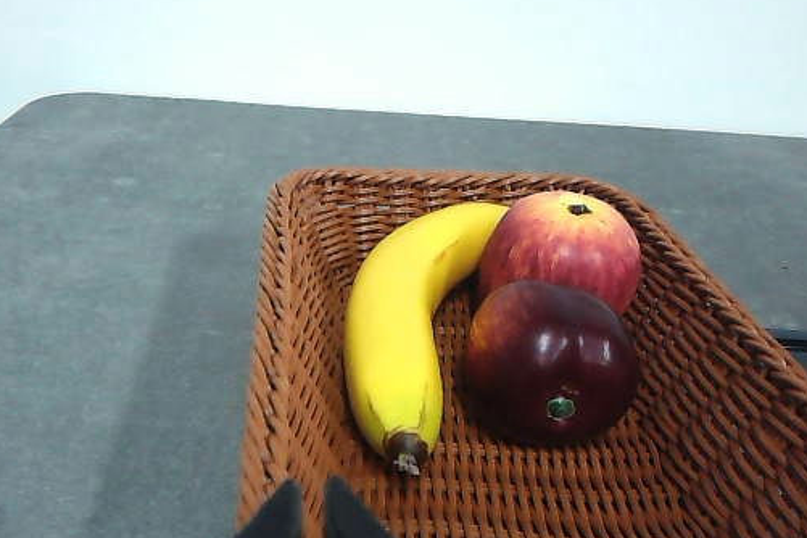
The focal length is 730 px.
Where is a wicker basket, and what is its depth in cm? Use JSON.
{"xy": [318, 405], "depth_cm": 27.0}
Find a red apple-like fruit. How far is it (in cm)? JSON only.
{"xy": [562, 248], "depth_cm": 31.1}
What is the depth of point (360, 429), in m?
0.27
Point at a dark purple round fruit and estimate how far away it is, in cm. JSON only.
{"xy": [551, 360], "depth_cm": 26.6}
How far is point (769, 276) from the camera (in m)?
0.45
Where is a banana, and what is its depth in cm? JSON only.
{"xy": [401, 326], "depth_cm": 29.0}
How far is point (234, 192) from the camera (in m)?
0.51
